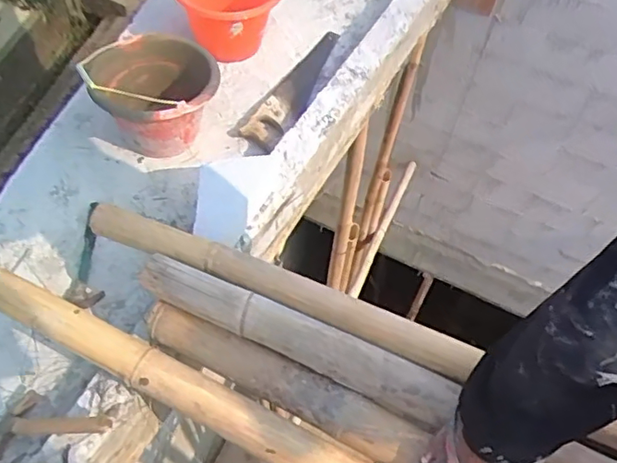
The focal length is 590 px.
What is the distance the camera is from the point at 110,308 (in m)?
1.227

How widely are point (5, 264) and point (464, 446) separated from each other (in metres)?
1.023

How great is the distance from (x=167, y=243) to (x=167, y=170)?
0.414 metres

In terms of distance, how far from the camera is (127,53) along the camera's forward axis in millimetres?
1382

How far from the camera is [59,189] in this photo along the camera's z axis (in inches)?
55.27

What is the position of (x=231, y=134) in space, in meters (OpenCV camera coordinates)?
(-0.193, -0.245, 1.489)

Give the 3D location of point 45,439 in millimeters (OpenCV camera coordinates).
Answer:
(-456, 361, 1025)

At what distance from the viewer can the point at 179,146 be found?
1.401 metres

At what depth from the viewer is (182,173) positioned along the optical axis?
56.57 inches

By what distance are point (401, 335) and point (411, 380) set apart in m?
0.073

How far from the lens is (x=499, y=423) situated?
73.7cm

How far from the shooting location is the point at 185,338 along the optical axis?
1.026 meters

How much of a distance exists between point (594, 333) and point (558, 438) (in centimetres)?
24.1

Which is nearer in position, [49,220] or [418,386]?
[418,386]

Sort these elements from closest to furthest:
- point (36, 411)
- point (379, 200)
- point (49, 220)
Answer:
point (36, 411) < point (49, 220) < point (379, 200)

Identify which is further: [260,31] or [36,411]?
[260,31]

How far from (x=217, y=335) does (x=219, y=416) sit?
13.3cm

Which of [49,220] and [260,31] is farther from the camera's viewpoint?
[260,31]

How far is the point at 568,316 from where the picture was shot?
0.566 m

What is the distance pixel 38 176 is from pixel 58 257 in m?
0.242

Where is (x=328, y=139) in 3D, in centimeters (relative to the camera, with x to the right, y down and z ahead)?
(4.9, -22.1, 142.0)

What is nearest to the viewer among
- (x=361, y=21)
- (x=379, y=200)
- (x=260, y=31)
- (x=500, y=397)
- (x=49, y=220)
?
(x=500, y=397)

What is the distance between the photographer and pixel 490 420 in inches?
29.92
